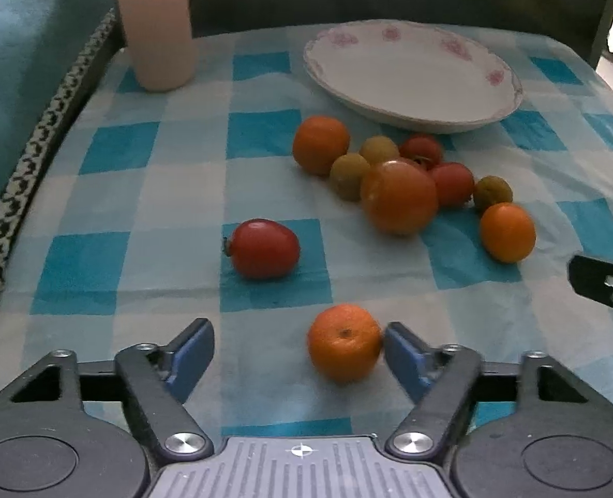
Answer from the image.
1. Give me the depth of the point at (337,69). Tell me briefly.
30.1 centimetres, roughly.
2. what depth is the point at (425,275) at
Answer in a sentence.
It's about 19.7 centimetres away.
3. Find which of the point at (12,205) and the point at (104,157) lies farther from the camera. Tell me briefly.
Probably the point at (104,157).
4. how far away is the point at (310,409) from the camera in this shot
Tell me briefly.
Somewhere near 15.6 centimetres.
